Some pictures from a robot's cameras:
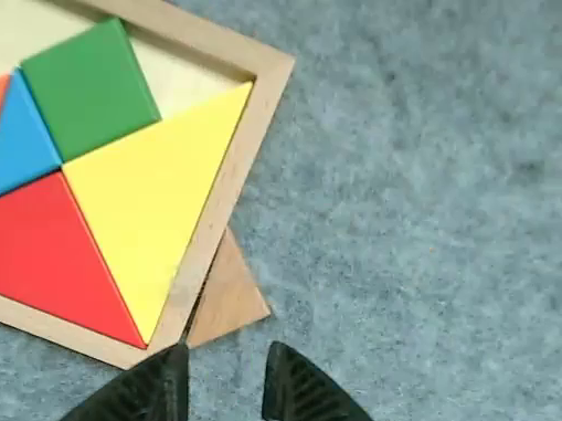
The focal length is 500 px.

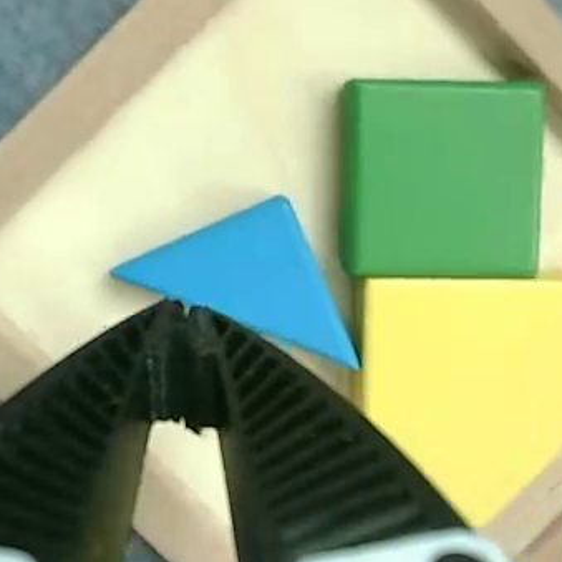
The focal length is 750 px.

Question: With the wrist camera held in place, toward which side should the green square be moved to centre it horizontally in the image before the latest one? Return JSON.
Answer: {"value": "right"}

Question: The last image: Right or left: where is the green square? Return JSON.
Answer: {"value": "right"}

